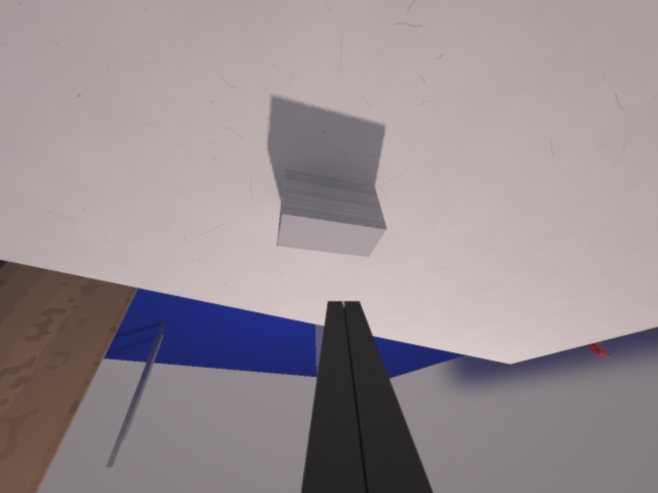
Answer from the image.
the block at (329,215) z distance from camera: 195 mm
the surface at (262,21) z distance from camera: 143 mm
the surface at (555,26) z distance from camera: 153 mm
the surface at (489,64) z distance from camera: 166 mm
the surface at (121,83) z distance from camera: 162 mm
